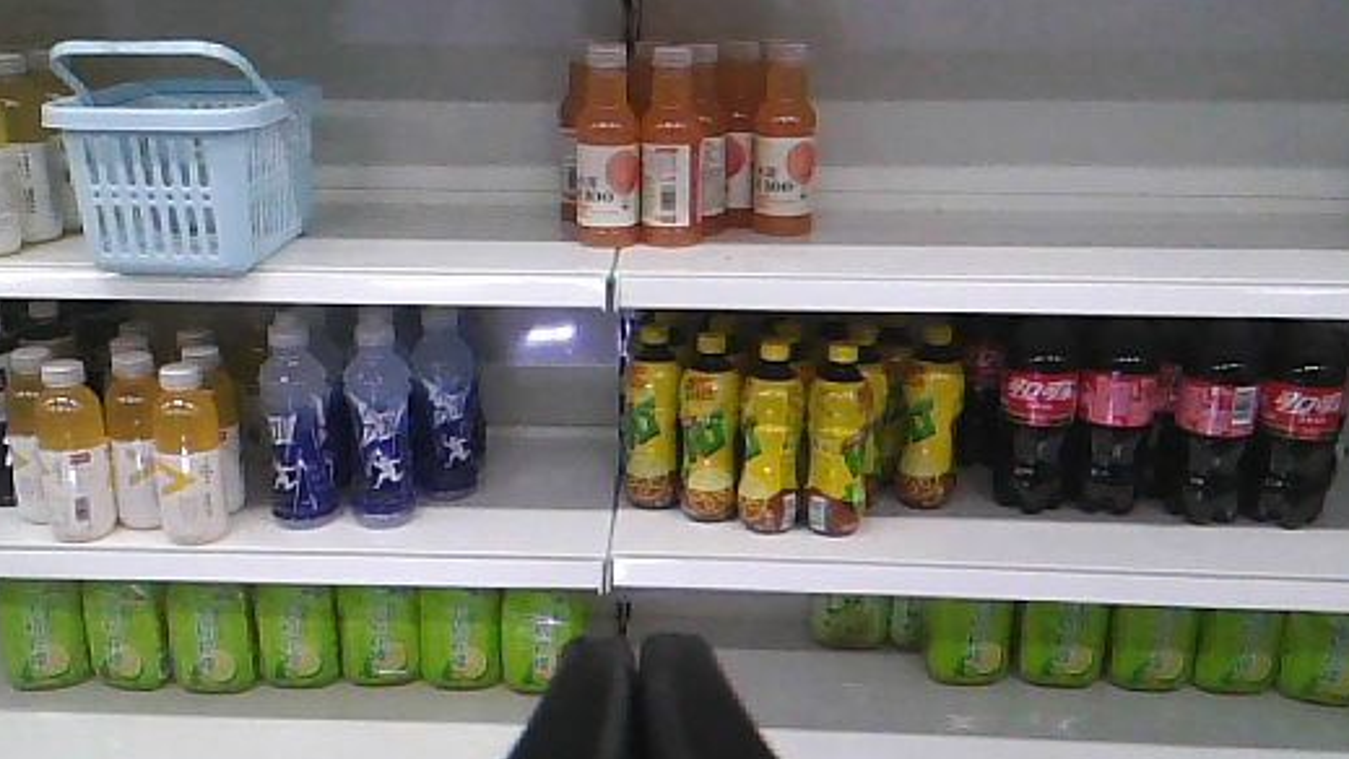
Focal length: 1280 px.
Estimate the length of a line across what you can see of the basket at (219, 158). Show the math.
Real size ≈ 24.0 cm
Endpoints: (68, 158), (310, 158)
Size in pixels = 310 − 68 = 242 px
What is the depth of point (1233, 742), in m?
1.433
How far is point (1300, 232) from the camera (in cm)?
137.3
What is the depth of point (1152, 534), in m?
1.362
